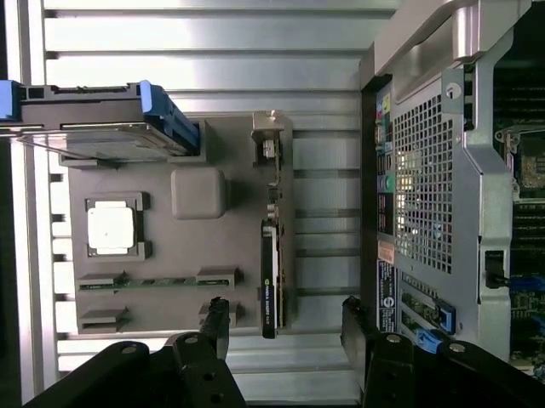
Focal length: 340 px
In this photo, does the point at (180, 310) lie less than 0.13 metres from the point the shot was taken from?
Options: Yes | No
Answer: No
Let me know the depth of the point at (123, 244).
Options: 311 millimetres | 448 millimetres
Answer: 311 millimetres
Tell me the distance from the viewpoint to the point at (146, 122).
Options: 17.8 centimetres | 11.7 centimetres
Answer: 17.8 centimetres
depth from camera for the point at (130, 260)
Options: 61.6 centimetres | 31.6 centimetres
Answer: 31.6 centimetres
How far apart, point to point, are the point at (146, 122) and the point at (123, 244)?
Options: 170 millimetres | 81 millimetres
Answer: 170 millimetres
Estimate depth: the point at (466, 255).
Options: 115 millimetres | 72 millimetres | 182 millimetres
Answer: 182 millimetres
